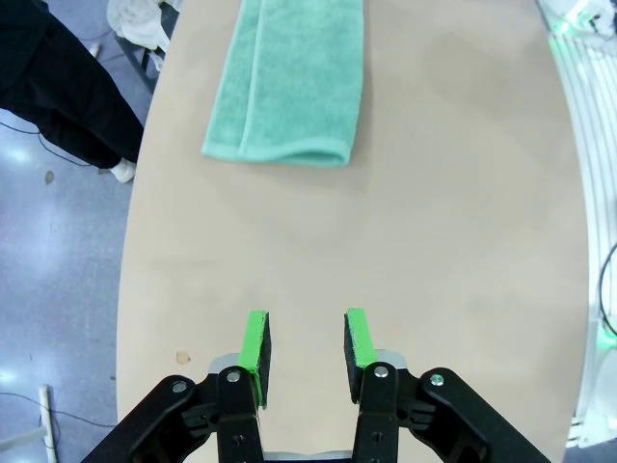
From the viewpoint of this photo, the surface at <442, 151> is 385 mm away.
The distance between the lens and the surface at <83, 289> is 1397 mm.
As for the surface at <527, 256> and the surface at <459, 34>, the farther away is the surface at <459, 34>.
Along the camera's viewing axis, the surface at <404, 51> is 412 mm out.
